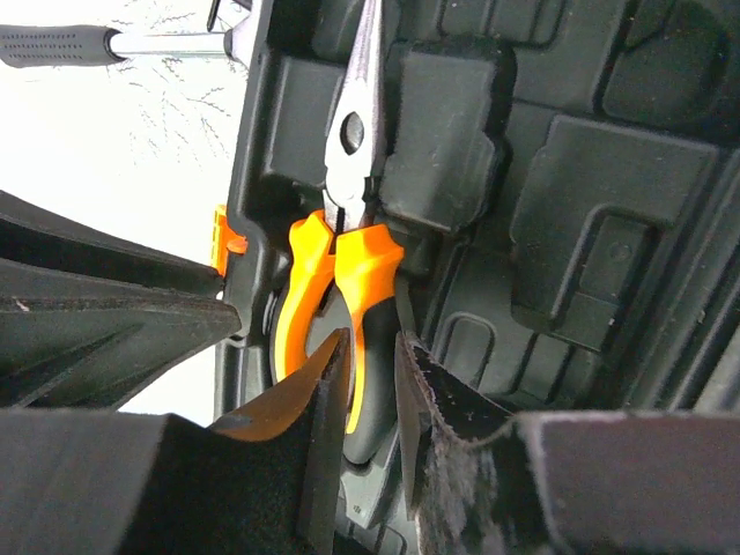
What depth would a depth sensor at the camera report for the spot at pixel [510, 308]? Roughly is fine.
148 mm.
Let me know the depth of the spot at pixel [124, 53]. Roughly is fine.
215 mm.
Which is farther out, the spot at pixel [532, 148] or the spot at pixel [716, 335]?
The spot at pixel [532, 148].
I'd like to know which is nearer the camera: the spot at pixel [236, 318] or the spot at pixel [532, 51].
The spot at pixel [532, 51].
